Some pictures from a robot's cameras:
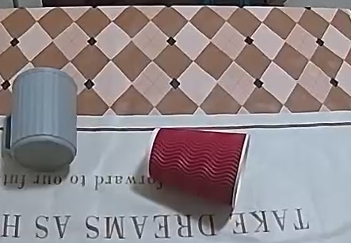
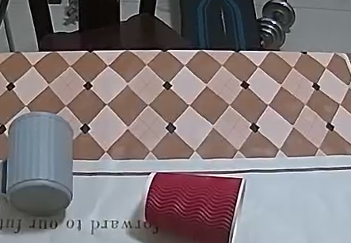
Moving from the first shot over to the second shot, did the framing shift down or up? up
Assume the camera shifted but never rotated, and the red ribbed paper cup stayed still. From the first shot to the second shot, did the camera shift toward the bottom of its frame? no
